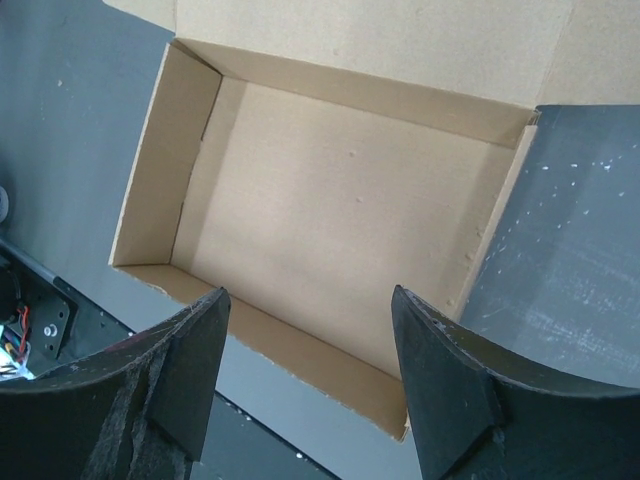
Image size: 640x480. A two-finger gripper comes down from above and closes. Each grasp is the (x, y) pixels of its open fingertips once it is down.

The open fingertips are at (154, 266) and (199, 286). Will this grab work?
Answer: No

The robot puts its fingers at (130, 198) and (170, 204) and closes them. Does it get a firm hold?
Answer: Yes

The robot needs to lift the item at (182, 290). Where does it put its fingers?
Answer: [[175, 252], [187, 303]]

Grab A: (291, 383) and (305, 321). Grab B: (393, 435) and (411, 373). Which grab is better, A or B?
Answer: A

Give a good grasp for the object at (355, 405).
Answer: [[311, 391], [328, 335]]

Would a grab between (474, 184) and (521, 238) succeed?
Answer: Yes

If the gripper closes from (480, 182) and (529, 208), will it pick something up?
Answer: Yes

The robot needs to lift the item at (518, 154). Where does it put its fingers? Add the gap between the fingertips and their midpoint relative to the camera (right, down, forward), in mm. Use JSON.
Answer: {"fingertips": [[476, 198], [523, 213]], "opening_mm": 27, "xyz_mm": [106, -22, 229]}

